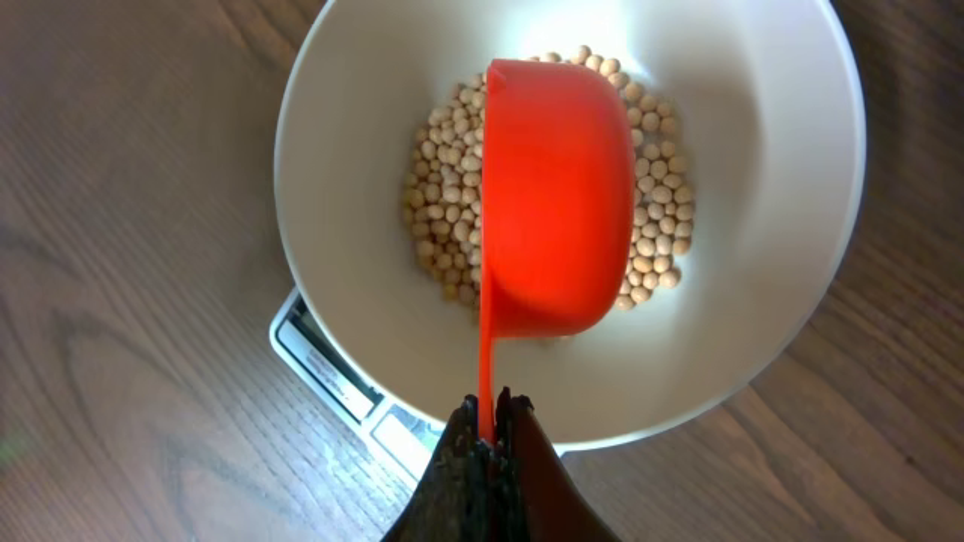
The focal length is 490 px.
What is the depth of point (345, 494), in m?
0.267
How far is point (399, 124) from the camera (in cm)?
19.8
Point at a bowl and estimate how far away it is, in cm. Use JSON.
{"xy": [747, 59], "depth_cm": 14.6}
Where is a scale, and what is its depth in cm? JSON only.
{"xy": [399, 437], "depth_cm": 24.3}
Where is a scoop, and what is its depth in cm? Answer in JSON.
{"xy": [558, 158], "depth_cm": 9.3}
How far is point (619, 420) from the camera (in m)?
0.140
